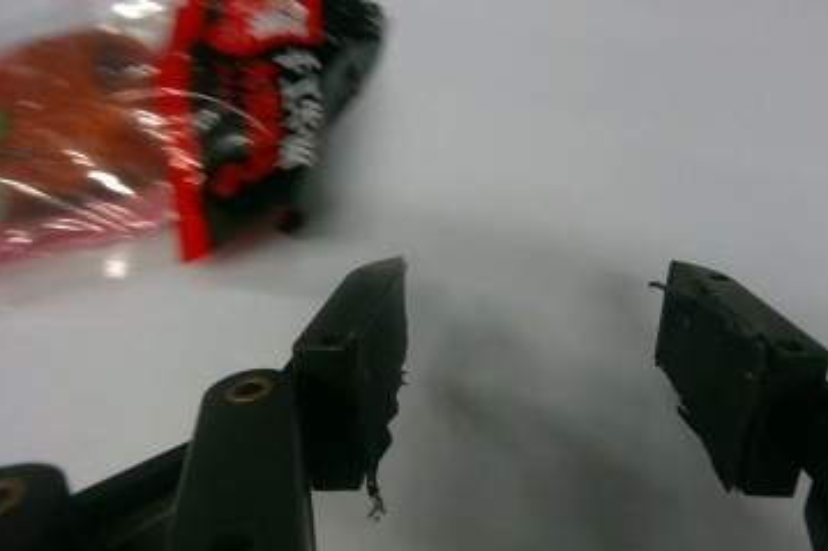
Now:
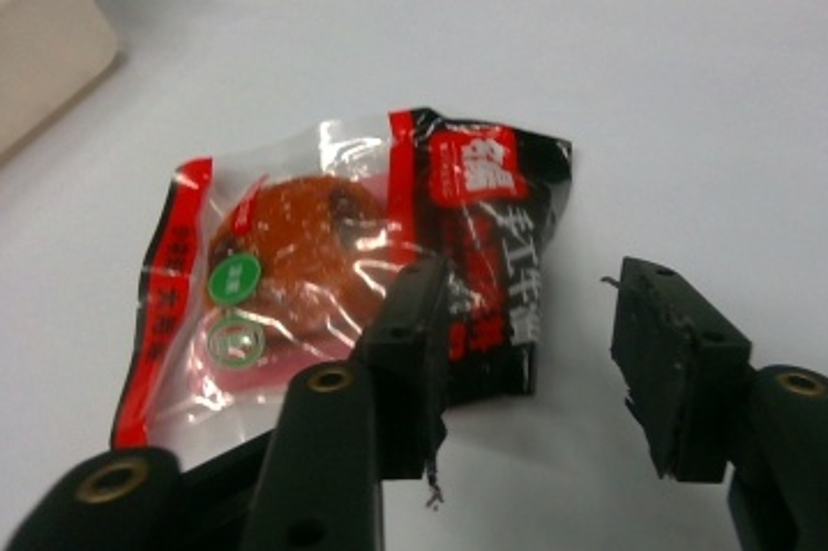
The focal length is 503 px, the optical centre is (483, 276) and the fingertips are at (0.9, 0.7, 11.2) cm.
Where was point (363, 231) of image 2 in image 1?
[127, 81]
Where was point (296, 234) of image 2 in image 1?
[49, 88]
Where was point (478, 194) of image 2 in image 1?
[265, 40]
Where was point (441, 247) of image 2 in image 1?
[215, 90]
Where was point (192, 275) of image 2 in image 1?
out of view
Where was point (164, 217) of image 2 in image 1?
out of view
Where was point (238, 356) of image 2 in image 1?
out of view
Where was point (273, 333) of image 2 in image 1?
[22, 192]
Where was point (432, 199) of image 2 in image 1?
[211, 46]
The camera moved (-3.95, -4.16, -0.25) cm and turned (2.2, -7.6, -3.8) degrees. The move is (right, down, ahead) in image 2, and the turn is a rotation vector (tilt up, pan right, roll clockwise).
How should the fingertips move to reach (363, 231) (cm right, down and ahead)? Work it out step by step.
In image 1: (127, 81)
Lens distortion: small
Without the rotation = (127, 81) rotated by (-2.2, 7.6, 3.8) degrees = (234, 98)
Parallax in y = 98 - 231 = -133 px
Pixels from centre = 98 - 276 = -178 px
Depth = (focal length · move down - pixels from centre · move ahead) / parallax = (503 · (-4.16) - (-178) · (-0.25)) / (-133) = (-2092.48 - 44.5) / (-133) = -2136.98 / (-133) = 16.1 cm
Right of the camera = (x - centre x) · depth / focal length = (363 - 483) · 16.1 / 503 = -3.8 cm
Down from the camera = (y - centre y) · depth / focal length = (231 - 276) · 16.1 / 503 = -1.4 cm
From the fingertips = (right, down, depth) - fingertips = (-3.8, -1.4, 16.1) - (0.9, 0.7, 11.2) = (-4.7, -2.1, 4.9) cm
Between the fingers? no
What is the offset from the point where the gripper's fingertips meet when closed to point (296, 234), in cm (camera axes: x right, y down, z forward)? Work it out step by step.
In image 1: (49, 88)
Lens distortion: small
Without the rotation = (49, 88) rotated by (-2.2, 7.6, 3.8) degrees = (170, 103)
Parallax in y = 103 - 234 = -131 px
Pixels from centre = 103 - 276 = -173 px
Depth = (focal length · move down - pixels from centre · move ahead) / parallax = (503 · (-4.16) - (-173) · (-0.25)) / (-131) = (-2092.48 - 43.25) / (-131) = -2135.73 / (-131) = 16.3 cm
Right of the camera = (x - centre x) · depth / focal length = (296 - 483) · 16.3 / 503 = -6.1 cm
Down from the camera = (y - centre y) · depth / focal length = (234 - 276) · 16.3 / 503 = -1.4 cm
From the fingertips = (right, down, depth) - fingertips = (-6.1, -1.4, 16.3) - (0.9, 0.7, 11.2) = (-7.0, -2.1, 5.1) cm
Between the fingers? no
